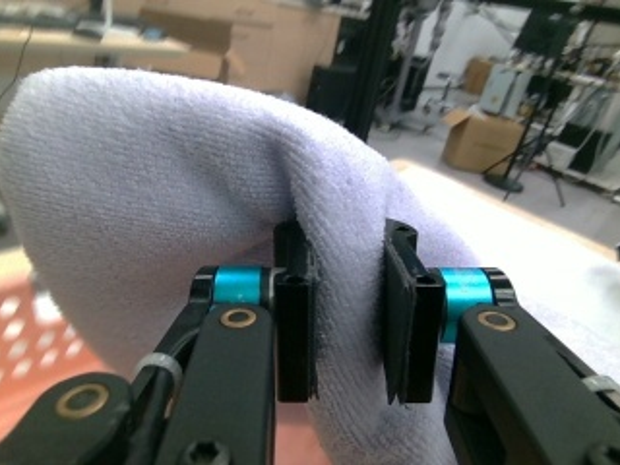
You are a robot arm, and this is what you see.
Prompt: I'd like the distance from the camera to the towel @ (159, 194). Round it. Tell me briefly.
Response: 4 in, roughly.

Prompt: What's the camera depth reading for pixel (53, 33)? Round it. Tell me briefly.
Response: About 51 in from the camera.

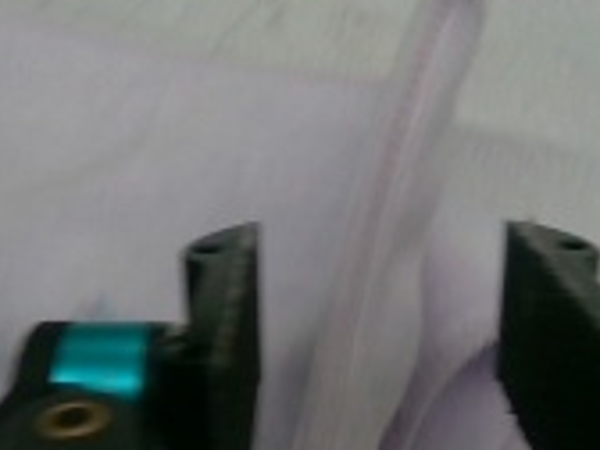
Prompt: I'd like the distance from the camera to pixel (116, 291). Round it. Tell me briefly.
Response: 7 in, roughly.

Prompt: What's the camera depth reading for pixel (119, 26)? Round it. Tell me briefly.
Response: About 10 in from the camera.

